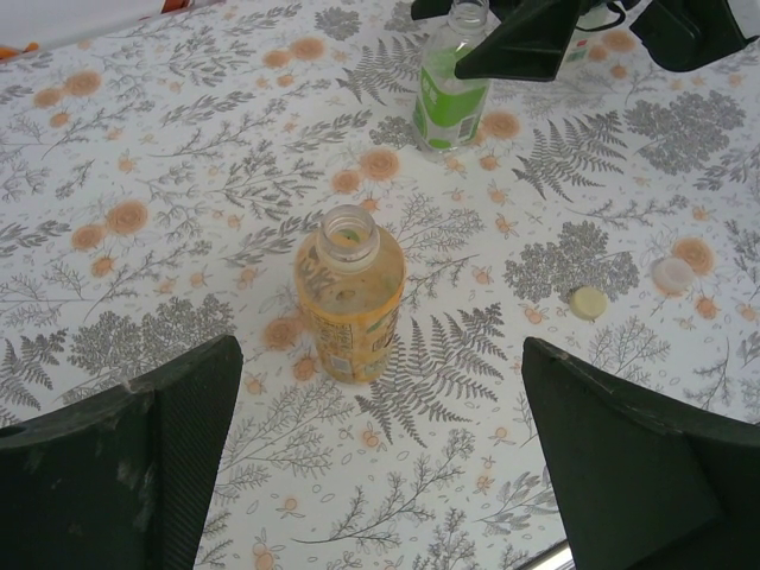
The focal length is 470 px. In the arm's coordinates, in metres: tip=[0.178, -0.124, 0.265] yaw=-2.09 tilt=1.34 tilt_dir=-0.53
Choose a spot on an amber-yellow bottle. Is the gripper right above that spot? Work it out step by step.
Amber-yellow bottle: pixel (349, 261)
Going straight down, the gripper lands at: (370, 450)
Error right in the image ~ -0.013 m
Error up in the image ~ 0.059 m
Image right, in the arm's axes = (cos(yaw), sin(yaw)) = (cos(-2.09), sin(-2.09)) = (-0.496, -0.868)
Image up, in the arm's axes = (-sin(yaw), cos(yaw)) = (0.868, -0.496)
Move = error right * image right + error up * image up = -0.013 * (-0.496, -0.868) + 0.059 * (0.868, -0.496) = (0.058, -0.018) m
Goal = tip + move = (0.178, -0.124) + (0.058, -0.018) = (0.236, -0.142) m
Length of the move = sqrt(0.058**2 + (-0.018)**2) = 0.061 m
Lined up (within 0.02 m)? 0.061 >= 0.02, so no
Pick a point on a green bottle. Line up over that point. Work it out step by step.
Green bottle: pixel (449, 103)
Going straight down, the gripper lands at: (370, 450)
Error right in the image ~ 0.067 m
Error up in the image ~ 0.285 m
Image right, in the arm's axes = (cos(yaw), sin(yaw)) = (cos(-2.09), sin(-2.09)) = (-0.496, -0.868)
Image up, in the arm's axes = (-sin(yaw), cos(yaw)) = (0.868, -0.496)
Move = error right * image right + error up * image up = 0.067 * (-0.496, -0.868) + 0.285 * (0.868, -0.496) = (0.214, -0.200) m
Goal = tip + move = (0.178, -0.124) + (0.214, -0.200) = (0.392, -0.324) m
Length of the move = sqrt(0.214**2 + (-0.200)**2) = 0.293 m
Already lined up (within 0.02 m)? 0.293 >= 0.02, so no
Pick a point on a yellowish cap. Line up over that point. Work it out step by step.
Yellowish cap: pixel (587, 302)
Going straight down, the gripper lands at: (370, 450)
Error right in the image ~ 0.195 m
Error up in the image ~ 0.126 m
Image right, in the arm's axes = (cos(yaw), sin(yaw)) = (cos(-2.09), sin(-2.09)) = (-0.496, -0.868)
Image up, in the arm's axes = (-sin(yaw), cos(yaw)) = (0.868, -0.496)
Move = error right * image right + error up * image up = 0.195 * (-0.496, -0.868) + 0.126 * (0.868, -0.496) = (0.013, -0.232) m
Goal = tip + move = (0.178, -0.124) + (0.013, -0.232) = (0.191, -0.356) m
Length of the move = sqrt(0.013**2 + (-0.232)**2) = 0.232 m
Already lined up (within 0.02 m)? 0.232 >= 0.02, so no
